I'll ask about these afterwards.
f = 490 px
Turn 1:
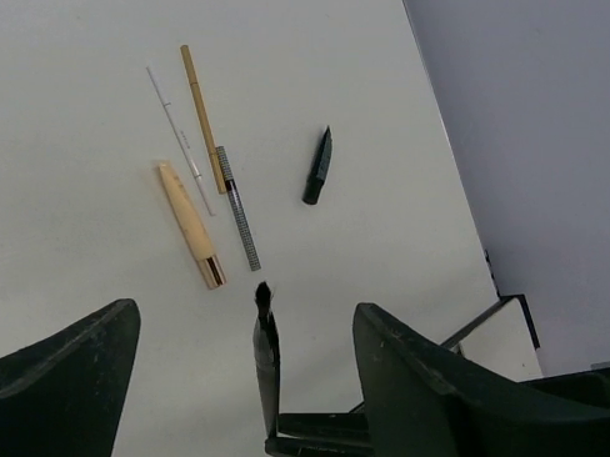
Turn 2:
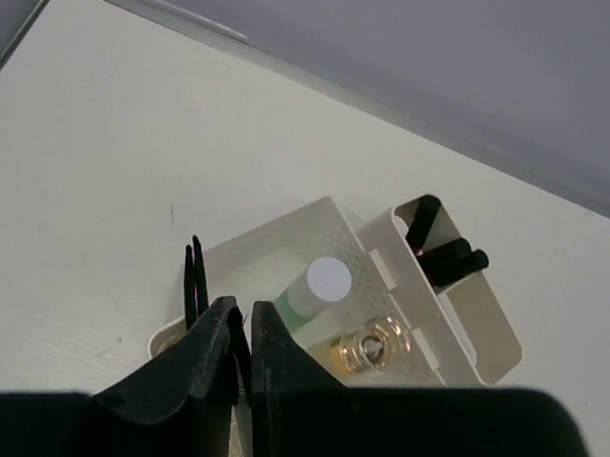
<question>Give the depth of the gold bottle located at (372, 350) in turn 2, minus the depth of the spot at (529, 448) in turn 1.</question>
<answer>263 mm.</answer>
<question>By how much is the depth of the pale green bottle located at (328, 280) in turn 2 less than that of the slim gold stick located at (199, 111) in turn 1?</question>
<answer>172 mm.</answer>
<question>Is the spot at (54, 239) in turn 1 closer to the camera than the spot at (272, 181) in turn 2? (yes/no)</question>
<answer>Yes.</answer>
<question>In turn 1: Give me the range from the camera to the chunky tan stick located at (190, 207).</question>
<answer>About 440 mm.</answer>
